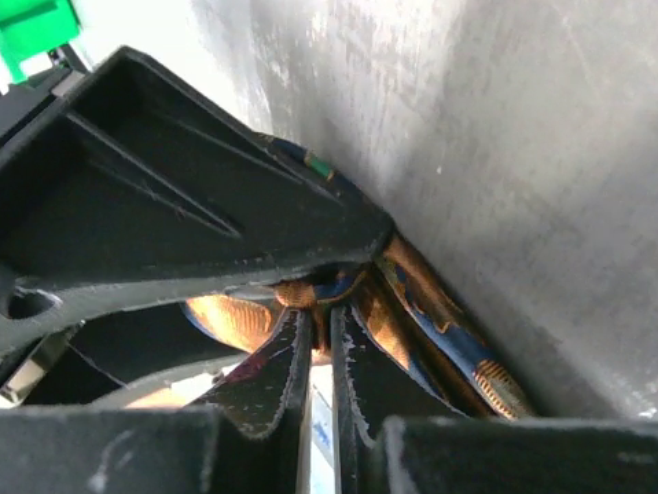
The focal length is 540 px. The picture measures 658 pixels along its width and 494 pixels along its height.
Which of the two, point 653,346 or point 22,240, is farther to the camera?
point 22,240

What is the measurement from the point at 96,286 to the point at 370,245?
6.0 cm

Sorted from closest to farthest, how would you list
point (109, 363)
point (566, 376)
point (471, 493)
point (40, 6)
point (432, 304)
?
point (471, 493), point (566, 376), point (432, 304), point (109, 363), point (40, 6)

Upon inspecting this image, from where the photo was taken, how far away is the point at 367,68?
11.0cm

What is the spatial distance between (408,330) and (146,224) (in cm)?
6.9

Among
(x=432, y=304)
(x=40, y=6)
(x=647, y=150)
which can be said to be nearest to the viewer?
(x=647, y=150)

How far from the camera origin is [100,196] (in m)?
0.125

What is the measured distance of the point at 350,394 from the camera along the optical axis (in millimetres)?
83

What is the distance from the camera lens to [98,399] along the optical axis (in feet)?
0.525

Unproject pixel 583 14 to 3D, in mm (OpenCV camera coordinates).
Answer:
(31, -28, 64)

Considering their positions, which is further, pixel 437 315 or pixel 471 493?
pixel 437 315

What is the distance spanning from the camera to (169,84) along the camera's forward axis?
0.133 metres

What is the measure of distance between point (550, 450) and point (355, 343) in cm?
7.4

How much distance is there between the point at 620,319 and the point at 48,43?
1.426 ft

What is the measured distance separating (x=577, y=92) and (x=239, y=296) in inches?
3.91

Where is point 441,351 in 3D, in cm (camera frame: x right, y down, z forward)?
(2.7, 2.5, 13.0)

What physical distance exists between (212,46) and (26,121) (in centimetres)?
7.8

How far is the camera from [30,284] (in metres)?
0.109

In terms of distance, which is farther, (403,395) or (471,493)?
(403,395)

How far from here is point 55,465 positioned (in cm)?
3.3

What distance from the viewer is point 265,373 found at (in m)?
0.092

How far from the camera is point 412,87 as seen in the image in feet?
0.328

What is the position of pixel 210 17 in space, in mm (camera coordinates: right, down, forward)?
(-38, -73, 169)
